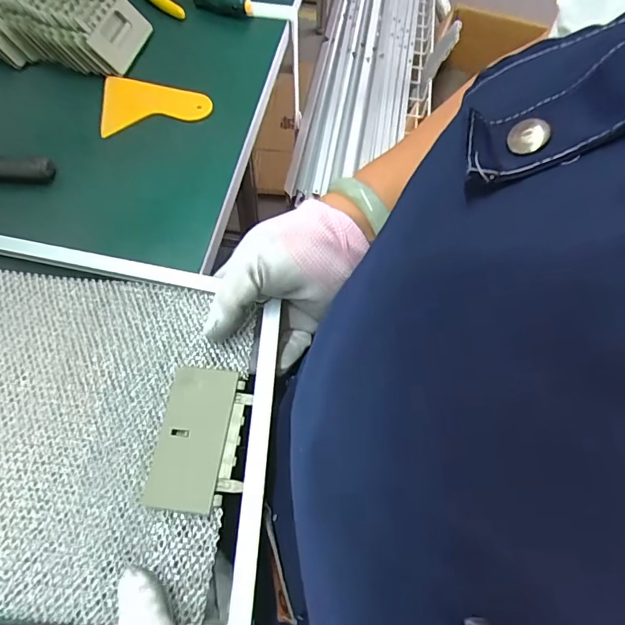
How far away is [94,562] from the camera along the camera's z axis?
0.253m

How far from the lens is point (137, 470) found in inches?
10.93

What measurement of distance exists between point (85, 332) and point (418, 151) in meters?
0.261

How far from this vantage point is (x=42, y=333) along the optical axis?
317mm

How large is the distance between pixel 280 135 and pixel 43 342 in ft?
4.184

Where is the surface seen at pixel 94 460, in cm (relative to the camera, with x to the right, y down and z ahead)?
(-13.2, 8.9, 28.1)

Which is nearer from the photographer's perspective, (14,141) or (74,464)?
(74,464)

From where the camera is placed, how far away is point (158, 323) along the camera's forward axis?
32.1 centimetres

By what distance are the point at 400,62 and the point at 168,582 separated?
81.2cm

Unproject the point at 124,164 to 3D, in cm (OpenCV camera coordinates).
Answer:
(-17.3, -13.7, 42.6)

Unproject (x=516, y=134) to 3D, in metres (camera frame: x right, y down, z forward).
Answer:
(0.073, -0.064, 0.166)

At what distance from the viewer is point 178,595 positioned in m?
0.245

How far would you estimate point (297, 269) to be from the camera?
0.970 ft

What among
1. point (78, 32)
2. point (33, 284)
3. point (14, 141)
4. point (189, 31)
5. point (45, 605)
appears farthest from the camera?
point (189, 31)

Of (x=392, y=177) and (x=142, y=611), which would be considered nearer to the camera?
(x=142, y=611)

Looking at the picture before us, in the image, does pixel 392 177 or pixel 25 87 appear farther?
pixel 25 87

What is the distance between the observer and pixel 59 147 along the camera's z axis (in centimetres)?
39.1

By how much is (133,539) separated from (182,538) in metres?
0.028

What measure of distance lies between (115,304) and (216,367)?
8.7 centimetres

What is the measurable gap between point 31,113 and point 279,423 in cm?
35.3

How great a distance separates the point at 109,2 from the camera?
0.460 metres

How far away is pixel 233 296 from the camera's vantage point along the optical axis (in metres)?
0.297

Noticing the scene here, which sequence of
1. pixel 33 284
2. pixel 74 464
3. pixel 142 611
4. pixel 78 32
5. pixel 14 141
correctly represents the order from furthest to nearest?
pixel 78 32
pixel 14 141
pixel 33 284
pixel 74 464
pixel 142 611
